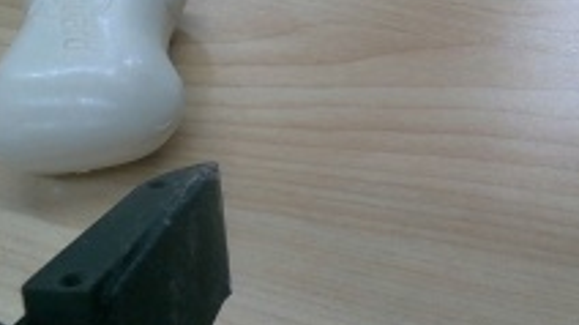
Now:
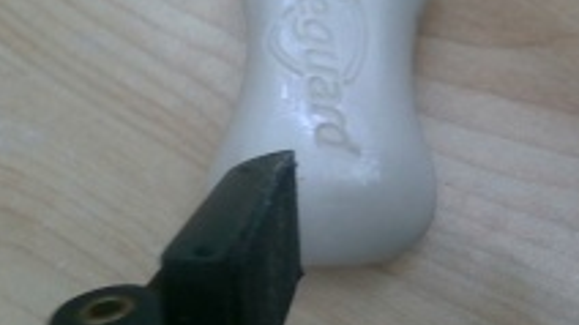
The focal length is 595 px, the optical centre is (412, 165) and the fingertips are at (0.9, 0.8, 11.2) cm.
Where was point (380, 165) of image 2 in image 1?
[121, 58]
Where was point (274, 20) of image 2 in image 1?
out of view
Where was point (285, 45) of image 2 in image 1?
[46, 7]
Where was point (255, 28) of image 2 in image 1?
[26, 12]
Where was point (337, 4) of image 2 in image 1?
out of view
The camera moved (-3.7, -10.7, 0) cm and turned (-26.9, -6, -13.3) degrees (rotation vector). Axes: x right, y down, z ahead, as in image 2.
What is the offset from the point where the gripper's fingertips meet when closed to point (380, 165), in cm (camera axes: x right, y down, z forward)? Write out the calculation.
Match in image 1: (121, 58)
Lens distortion: small
Corrected for the turn = (121, 58) rotated by (26.9, 6, 13.3) degrees = (207, -347)
Shift in y = -347 - 165 = -512 px
Pixels from centre = -347 - 165 = -512 px
Depth = (focal length * move down - pixels from centre * move ahead) / shift = (595 * (-10.7) - (-512) * 0) / (-512) = (-6366.5 - 0) / (-512) = -6366.5 / (-512) = 12.4 cm
Right of the camera = (x - centre x) * depth / focal length = (380 - 412) * 12.4 / 595 = -0.7 cm
Down from the camera = (y - centre y) * depth / focal length = (165 - 165) * 12.4 / 595 = 0.0 cm
From the fingertips = (right, down, depth) - fingertips = (-0.7, 0.0, 12.4) - (0.9, 0.8, 11.2) = (-1.6, -0.8, 1.2) cm
Would the fingertips close on that exact spot? maybe
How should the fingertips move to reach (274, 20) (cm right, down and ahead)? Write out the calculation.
Match in image 1: out of view, so can't triangulate
Estimated depth: about 13.1 cm
Right of the camera = (x - centre x) * depth / focal length = (274 - 412) * 13.1 / 595 = -3.0 cm
Down from the camera = (y - centre y) * depth / focal length = (20 - 165) * 13.1 / 595 = -3.2 cm
From the fingertips = (right, down, depth) - fingertips = (-3.0, -3.2, 13.1) - (0.9, 0.8, 11.2) = (-3.9, -4.0, 1.9) cm
Would the fingertips close on that exact spot? no
